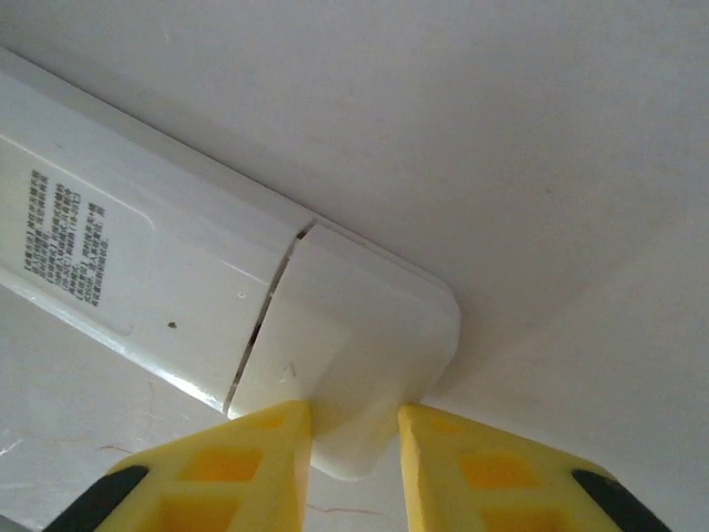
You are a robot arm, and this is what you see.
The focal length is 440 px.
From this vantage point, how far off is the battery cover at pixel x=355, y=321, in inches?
3.3 in
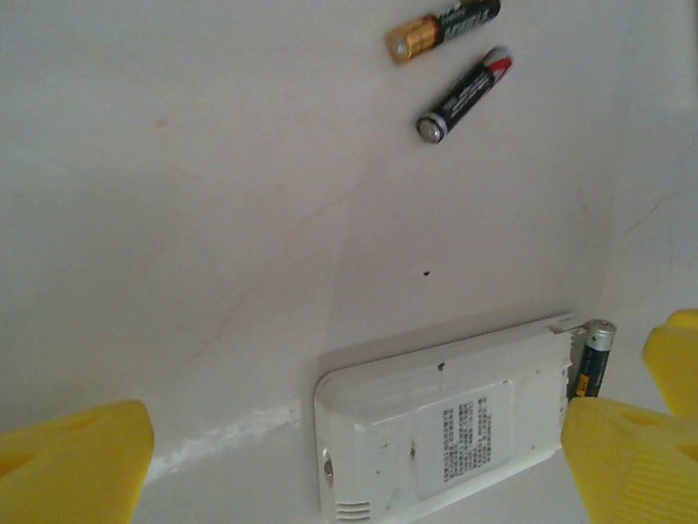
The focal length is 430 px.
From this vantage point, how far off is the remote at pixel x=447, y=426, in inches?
5.4 in
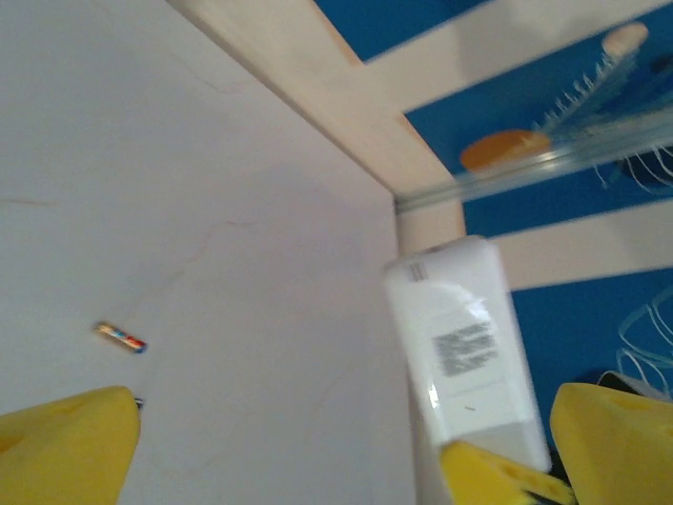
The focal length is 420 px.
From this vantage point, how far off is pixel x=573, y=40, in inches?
21.7 in
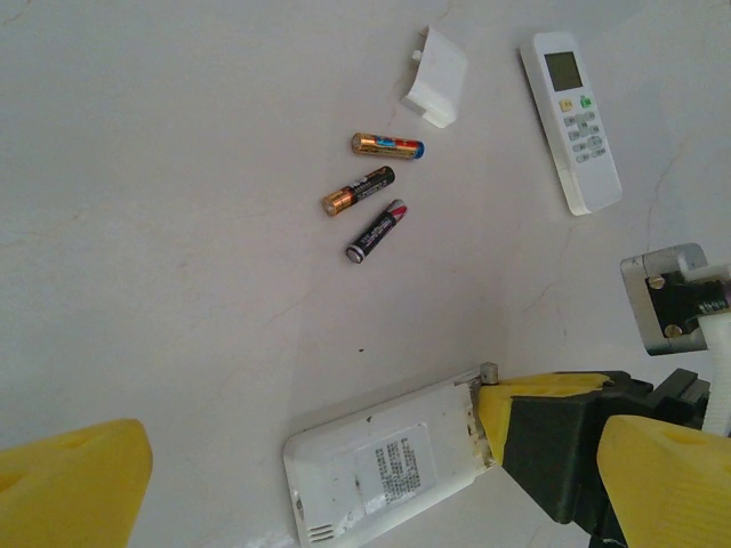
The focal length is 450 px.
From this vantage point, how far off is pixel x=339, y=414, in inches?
8.5 in
